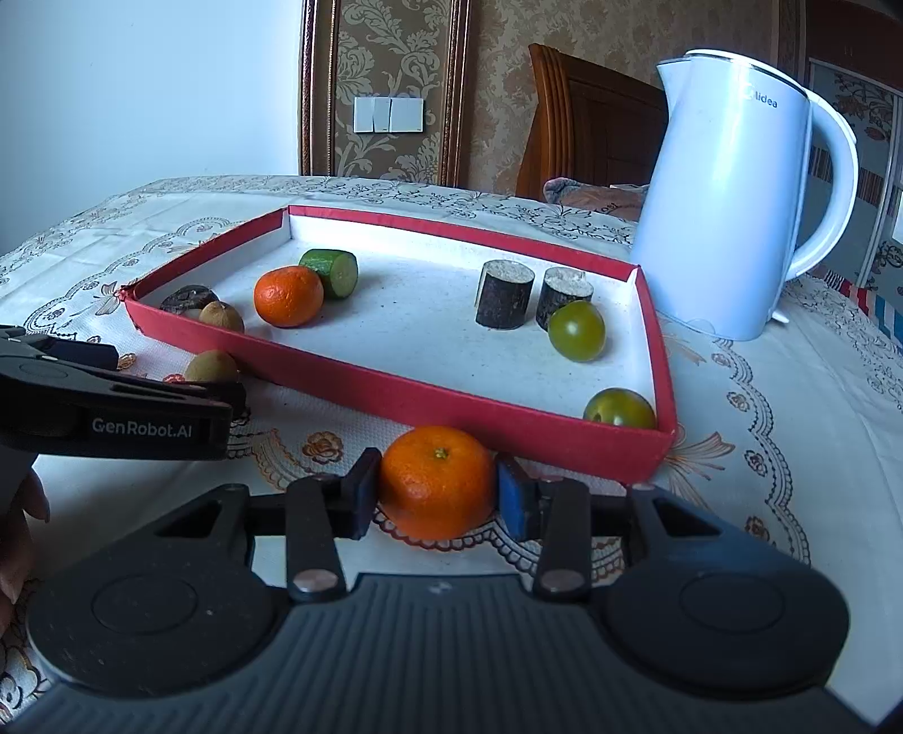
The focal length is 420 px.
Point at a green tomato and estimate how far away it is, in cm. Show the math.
Location: (575, 327)
Endpoints: (564, 305), (591, 359)
Size in pixels = √((591 − 564)² + (359 − 305)²) = 60 px
Actual size ≈ 3.5 cm
Distance = focal length × actual size ÷ size in pixels = 420 × 3.5 ÷ 60 = 24.5 cm
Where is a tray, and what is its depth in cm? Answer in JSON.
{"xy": [402, 353], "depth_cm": 24.0}
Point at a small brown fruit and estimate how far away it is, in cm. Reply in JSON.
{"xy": [220, 314], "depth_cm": 21.4}
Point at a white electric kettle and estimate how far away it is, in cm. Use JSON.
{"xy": [719, 220], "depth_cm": 26.2}
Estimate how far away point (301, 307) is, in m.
0.243
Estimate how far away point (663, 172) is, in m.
0.297
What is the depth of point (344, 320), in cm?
26.5
